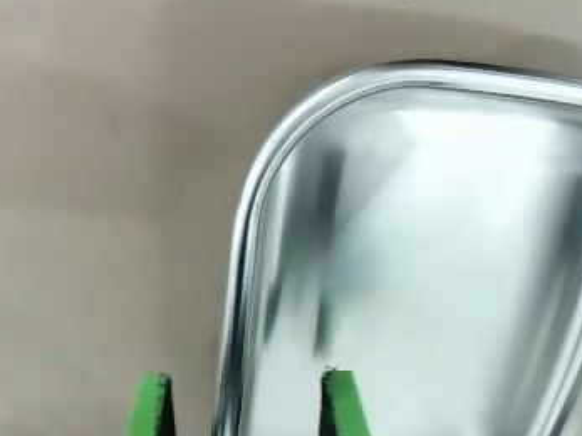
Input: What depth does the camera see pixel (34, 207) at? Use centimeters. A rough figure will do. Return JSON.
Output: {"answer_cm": 15}
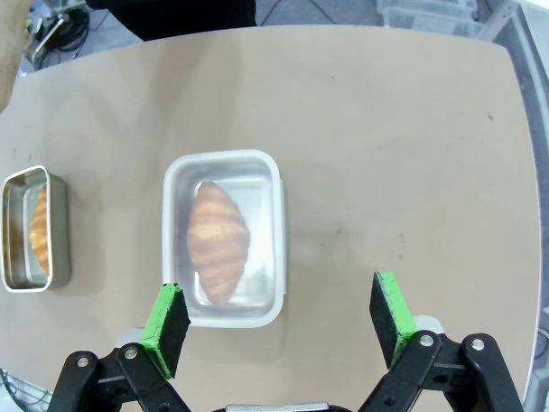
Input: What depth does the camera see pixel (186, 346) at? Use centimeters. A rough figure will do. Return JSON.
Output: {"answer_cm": 39}
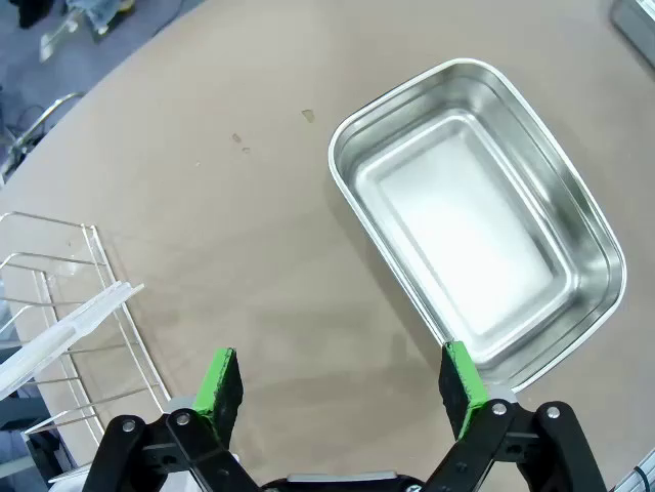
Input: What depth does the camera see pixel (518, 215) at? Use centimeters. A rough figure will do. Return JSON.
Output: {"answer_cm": 24}
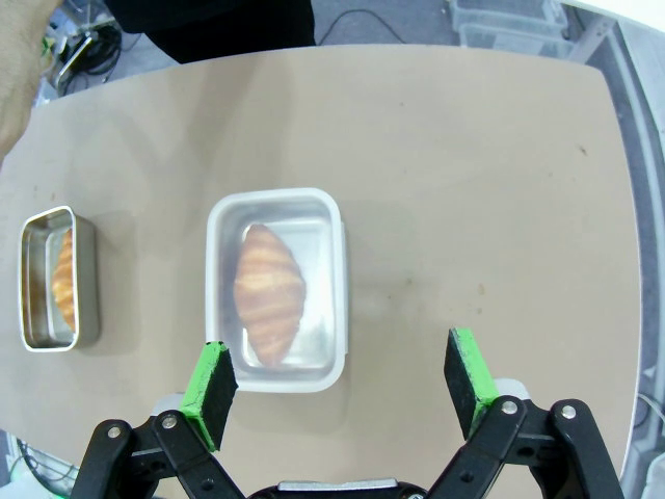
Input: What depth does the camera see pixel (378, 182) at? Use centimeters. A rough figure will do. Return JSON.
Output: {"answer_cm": 41}
